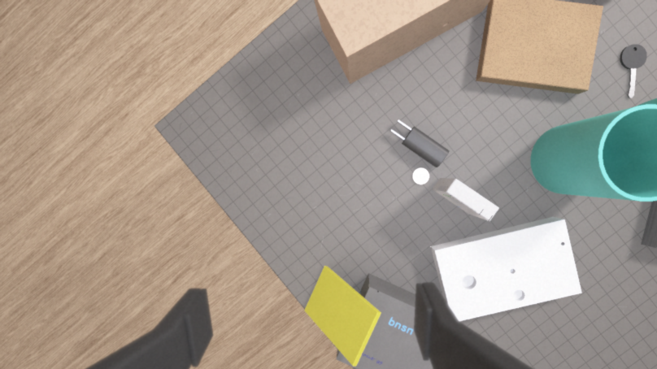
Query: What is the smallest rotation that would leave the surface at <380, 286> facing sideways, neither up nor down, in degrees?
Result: 0°
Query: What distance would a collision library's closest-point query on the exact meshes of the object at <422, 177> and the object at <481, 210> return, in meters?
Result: 0.010 m
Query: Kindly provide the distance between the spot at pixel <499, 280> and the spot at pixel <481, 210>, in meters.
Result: 0.098 m
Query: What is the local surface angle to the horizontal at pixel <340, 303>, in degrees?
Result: 48°
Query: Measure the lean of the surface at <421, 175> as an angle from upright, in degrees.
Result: 90°
